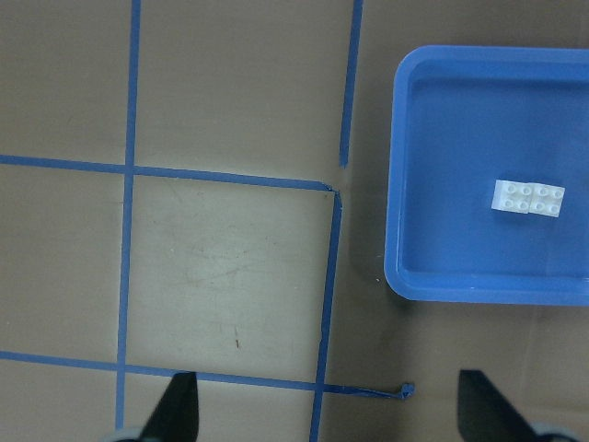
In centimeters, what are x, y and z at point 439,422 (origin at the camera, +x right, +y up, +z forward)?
(16.7, -24.6, 52.1)

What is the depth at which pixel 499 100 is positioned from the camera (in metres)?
0.455

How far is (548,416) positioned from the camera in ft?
1.686

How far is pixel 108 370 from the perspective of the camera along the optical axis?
524mm

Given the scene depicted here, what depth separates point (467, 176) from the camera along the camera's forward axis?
18.58 inches

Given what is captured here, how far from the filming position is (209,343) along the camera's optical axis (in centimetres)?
51.4

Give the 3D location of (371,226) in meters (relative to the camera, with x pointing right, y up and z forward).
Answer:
(0.078, -0.007, 0.486)

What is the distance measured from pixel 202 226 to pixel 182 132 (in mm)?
106

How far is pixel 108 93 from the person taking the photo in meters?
0.467

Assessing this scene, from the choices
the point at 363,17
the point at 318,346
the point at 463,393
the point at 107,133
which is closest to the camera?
the point at 463,393

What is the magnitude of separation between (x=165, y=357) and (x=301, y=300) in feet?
0.590

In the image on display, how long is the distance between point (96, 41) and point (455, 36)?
1.241ft

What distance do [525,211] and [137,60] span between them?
1.475ft

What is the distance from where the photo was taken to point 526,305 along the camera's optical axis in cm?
49.9

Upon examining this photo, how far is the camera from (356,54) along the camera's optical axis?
0.452m

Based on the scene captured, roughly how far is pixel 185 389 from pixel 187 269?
392 millimetres

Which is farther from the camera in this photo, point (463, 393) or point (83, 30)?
point (83, 30)

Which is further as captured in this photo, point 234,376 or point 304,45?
point 234,376

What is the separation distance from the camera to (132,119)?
0.473 m

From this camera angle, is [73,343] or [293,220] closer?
[293,220]

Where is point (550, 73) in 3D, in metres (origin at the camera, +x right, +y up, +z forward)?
(0.260, 0.153, 0.448)

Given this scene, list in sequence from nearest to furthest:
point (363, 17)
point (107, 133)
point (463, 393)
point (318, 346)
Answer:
point (463, 393) → point (363, 17) → point (107, 133) → point (318, 346)

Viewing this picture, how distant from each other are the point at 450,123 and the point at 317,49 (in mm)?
163
